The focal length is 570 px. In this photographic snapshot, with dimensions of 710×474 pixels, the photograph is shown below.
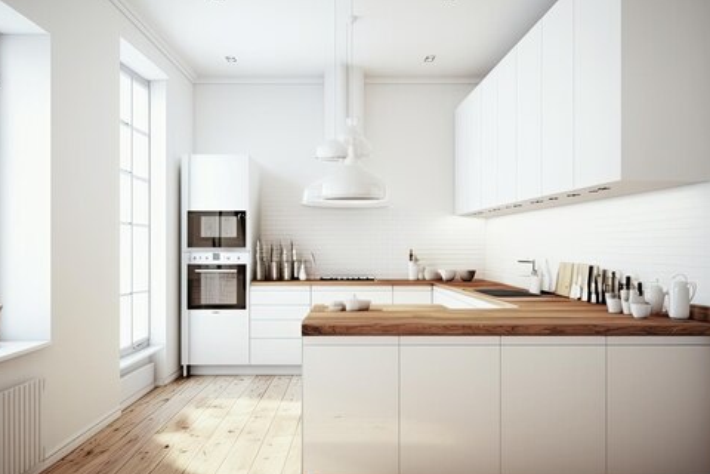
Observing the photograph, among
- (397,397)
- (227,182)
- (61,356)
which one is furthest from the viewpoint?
(227,182)

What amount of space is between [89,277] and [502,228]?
385 centimetres

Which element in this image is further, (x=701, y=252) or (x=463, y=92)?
(x=463, y=92)

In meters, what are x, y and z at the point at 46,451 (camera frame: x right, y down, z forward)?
(-1.71, 1.18, 3.11)

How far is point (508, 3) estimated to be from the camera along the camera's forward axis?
14.0 feet

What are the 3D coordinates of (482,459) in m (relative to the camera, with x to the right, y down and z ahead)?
(0.62, 1.08, 2.79)

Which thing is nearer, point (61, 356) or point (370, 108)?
point (61, 356)

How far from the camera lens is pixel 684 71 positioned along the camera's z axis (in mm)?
2834

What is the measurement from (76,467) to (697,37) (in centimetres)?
396

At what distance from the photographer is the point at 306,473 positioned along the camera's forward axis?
2.71m

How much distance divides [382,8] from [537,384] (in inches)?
115

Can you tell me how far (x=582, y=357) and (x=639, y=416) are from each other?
0.39 metres

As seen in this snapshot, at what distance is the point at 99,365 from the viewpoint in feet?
12.3

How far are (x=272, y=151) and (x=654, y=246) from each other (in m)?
3.98

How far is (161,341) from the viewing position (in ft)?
16.7

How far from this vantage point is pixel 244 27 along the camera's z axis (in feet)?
15.3

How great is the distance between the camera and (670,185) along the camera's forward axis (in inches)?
121

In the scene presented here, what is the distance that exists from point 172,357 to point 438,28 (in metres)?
3.76

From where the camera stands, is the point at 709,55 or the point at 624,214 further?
the point at 624,214

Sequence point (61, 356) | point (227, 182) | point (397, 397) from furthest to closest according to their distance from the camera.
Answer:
1. point (227, 182)
2. point (61, 356)
3. point (397, 397)

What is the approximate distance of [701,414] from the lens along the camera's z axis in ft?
9.14

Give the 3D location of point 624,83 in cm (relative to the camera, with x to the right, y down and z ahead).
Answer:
(130, -74, 280)

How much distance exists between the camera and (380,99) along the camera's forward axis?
6210 mm
